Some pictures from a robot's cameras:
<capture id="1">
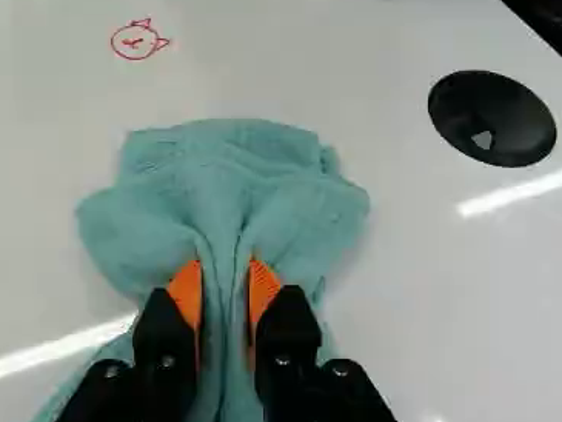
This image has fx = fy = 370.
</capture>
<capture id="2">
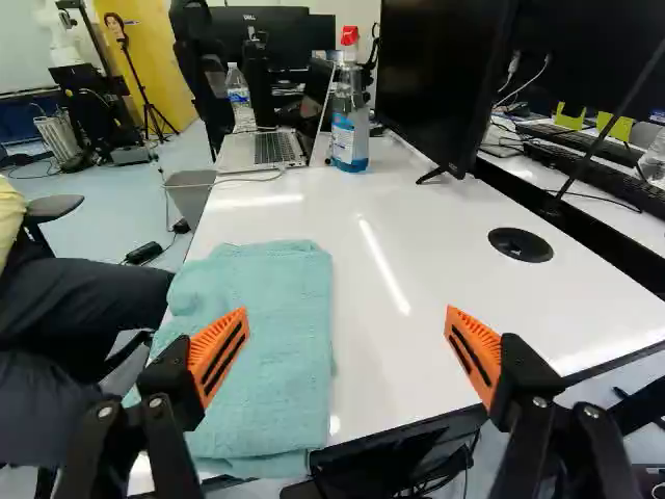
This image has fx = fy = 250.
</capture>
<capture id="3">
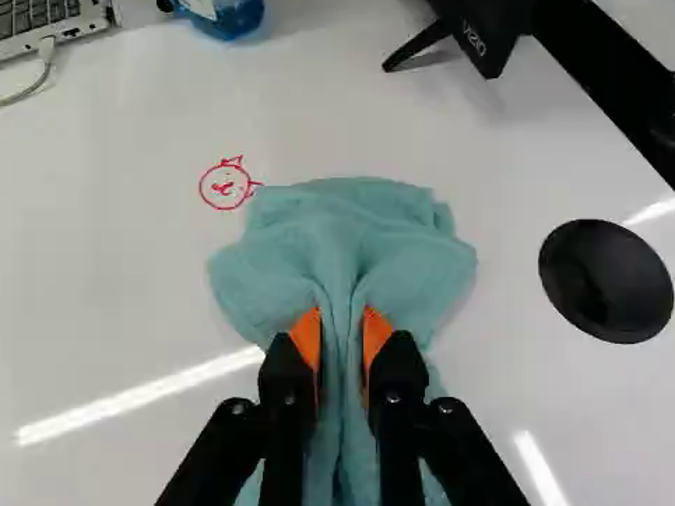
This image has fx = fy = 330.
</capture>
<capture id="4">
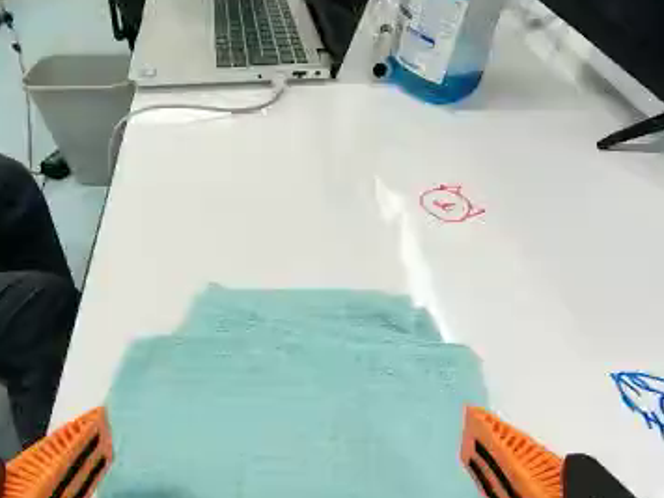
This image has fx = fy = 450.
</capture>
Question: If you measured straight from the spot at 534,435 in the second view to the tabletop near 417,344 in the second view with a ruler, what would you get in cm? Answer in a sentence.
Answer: The tabletop near 417,344 in the second view lies at a distance from the spot at 534,435 in the second view of about 16.7 cm.

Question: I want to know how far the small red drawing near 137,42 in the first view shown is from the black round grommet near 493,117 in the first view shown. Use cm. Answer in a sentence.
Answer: The real-world distance between the small red drawing near 137,42 in the first view shown and the black round grommet near 493,117 in the first view shown is approximately 28.1 cm.

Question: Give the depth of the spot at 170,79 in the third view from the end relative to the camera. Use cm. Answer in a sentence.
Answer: Along the camera's viewing axis, the spot at 170,79 in the third view from the end is 314.2 cm out.

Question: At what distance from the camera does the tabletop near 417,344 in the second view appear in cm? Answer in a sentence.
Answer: Relative to the camera, the tabletop near 417,344 in the second view sits at a depth of 25.6 cm.

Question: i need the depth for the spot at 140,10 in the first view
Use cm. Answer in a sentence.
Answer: The spot at 140,10 in the first view appears at a camera distance of 31.1 cm.

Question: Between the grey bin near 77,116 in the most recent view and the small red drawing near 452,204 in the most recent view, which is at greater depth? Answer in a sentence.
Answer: Comparing the small red drawing near 452,204 in the most recent view and the grey bin near 77,116 in the most recent view, the more distant object is the grey bin.

